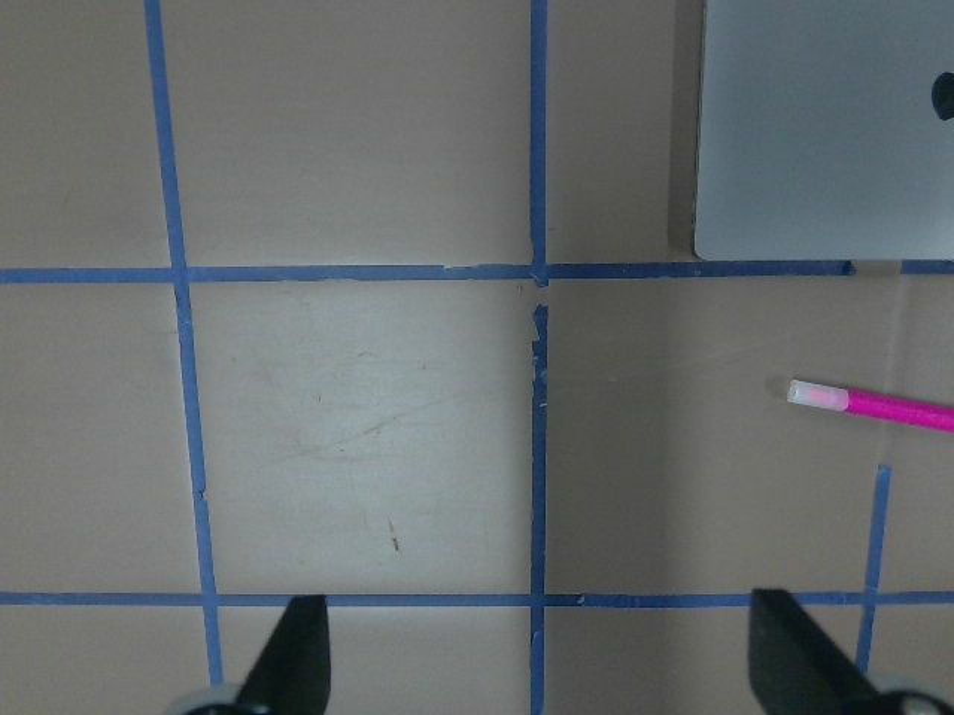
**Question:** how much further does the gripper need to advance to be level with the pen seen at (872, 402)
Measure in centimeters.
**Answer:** About 31.1 cm.

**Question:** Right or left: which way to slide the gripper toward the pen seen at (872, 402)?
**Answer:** Right.

